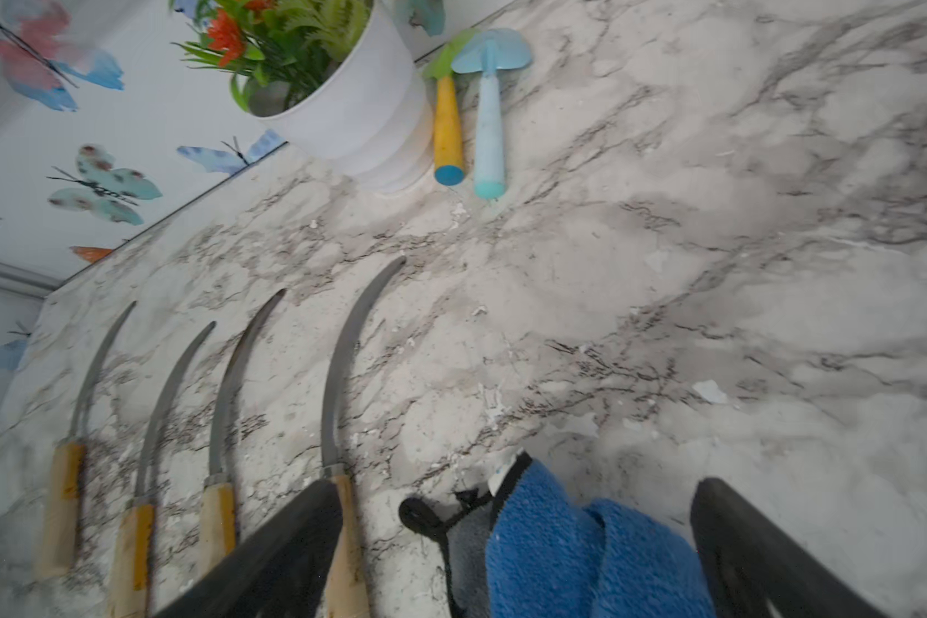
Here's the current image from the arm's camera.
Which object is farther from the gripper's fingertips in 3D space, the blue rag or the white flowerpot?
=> The white flowerpot.
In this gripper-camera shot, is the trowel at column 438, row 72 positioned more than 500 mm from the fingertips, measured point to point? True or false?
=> False.
